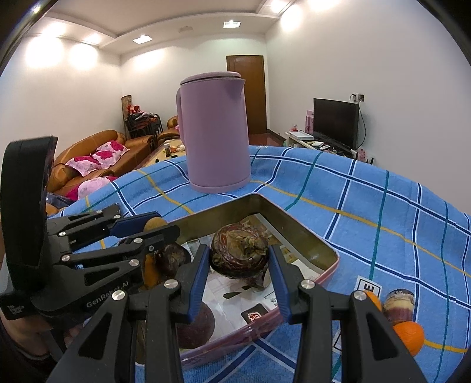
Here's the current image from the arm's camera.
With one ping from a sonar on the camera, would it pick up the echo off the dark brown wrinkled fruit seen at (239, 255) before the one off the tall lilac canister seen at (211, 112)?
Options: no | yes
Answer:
yes
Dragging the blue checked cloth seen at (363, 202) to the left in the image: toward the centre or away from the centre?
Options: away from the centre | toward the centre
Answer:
toward the centre
